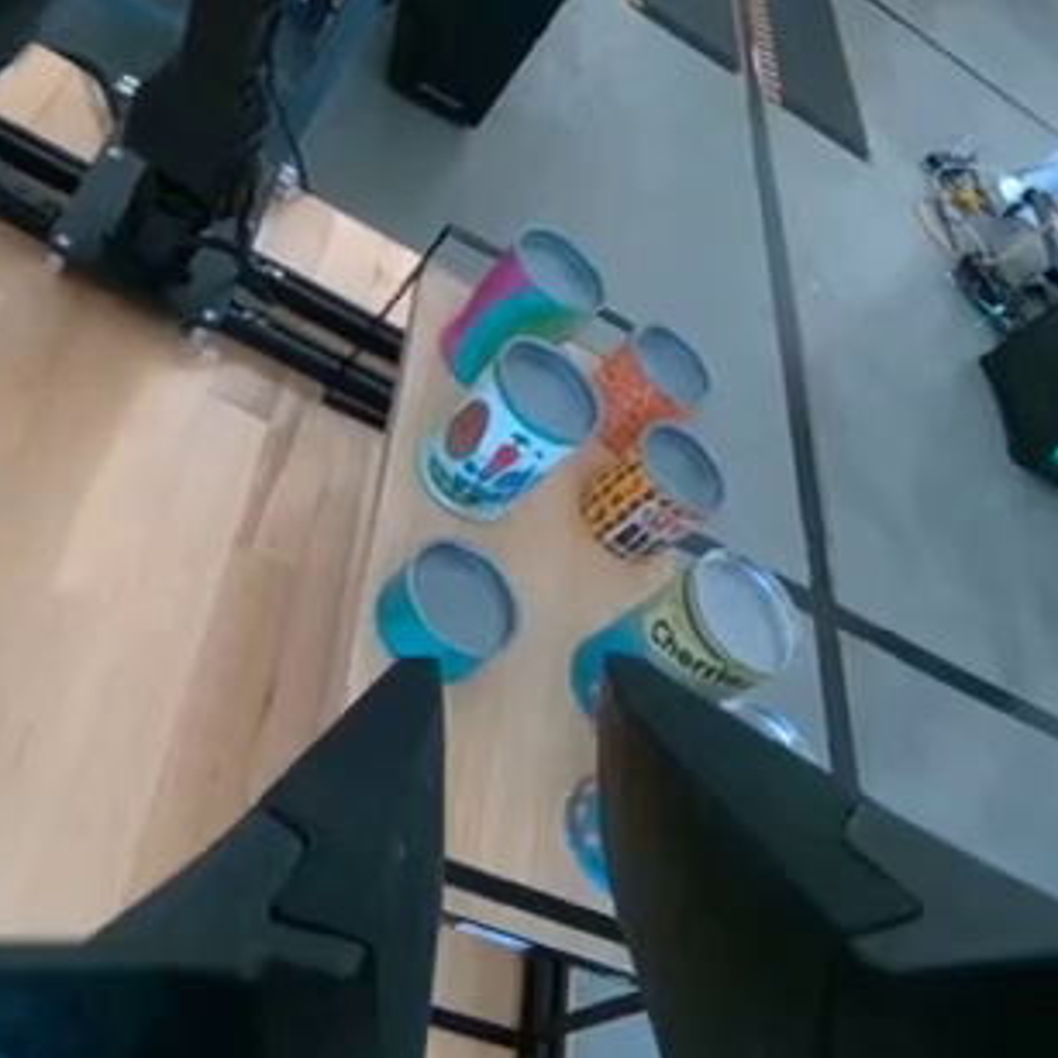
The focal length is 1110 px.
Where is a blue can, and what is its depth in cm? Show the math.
Position in the image: (449, 615)
Edge pixels: (401, 566), (491, 657)
Apparent span = sqrt((491 - 401)^2 + (657 - 566)^2) = 128 px
True span ≈ 6.0 cm
Distance from the camera = focal length * true span / apparent span = 1110 * 6.0 / 128 = 52.0 cm
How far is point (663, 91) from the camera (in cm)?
365.2
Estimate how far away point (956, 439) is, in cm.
338.9
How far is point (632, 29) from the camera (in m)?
3.791
